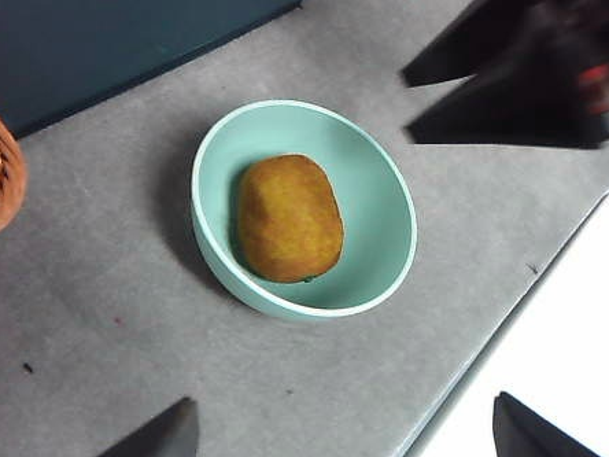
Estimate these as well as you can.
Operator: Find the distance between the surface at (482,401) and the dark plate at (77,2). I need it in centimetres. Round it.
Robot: 33 cm
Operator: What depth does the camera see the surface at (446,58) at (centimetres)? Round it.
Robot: 33 cm
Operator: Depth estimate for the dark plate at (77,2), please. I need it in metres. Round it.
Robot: 0.37 m
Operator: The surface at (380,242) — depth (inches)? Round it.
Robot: 14 in
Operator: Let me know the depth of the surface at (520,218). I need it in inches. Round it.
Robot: 18 in
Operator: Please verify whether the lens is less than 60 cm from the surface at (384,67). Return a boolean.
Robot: True
